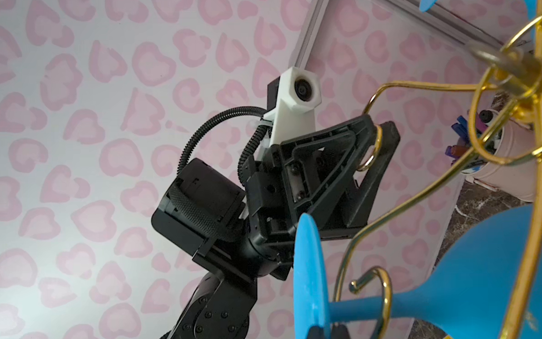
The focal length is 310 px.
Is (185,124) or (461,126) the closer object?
(461,126)

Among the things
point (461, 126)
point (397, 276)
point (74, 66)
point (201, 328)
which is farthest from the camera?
point (397, 276)

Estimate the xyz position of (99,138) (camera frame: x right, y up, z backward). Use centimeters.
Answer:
(-29.6, 5.1, -61.0)

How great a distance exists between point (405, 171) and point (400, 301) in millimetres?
557

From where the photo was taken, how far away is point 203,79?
0.600m

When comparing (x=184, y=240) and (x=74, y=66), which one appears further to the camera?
(x=74, y=66)

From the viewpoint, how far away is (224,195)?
29.3cm

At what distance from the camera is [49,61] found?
1.956 feet

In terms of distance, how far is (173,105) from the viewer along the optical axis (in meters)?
0.605

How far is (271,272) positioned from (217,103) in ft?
1.216

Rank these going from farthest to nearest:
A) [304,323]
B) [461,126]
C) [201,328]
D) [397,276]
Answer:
1. [397,276]
2. [461,126]
3. [201,328]
4. [304,323]

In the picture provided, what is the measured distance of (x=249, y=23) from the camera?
23.21 inches

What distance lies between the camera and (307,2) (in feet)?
1.918

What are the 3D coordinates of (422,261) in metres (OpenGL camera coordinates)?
(0.343, -0.195, -0.641)

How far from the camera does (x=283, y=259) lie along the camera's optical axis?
26.6cm

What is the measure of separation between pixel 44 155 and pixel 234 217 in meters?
0.477

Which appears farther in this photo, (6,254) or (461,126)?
(6,254)

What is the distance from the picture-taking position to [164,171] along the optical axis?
617mm

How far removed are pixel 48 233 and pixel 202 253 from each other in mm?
467

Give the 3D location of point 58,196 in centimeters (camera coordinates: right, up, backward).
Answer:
(-36.6, -4.5, -61.9)

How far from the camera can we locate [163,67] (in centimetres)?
59.8

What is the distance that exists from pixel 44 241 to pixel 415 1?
80.4cm

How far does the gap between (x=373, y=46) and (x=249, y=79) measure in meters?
0.258
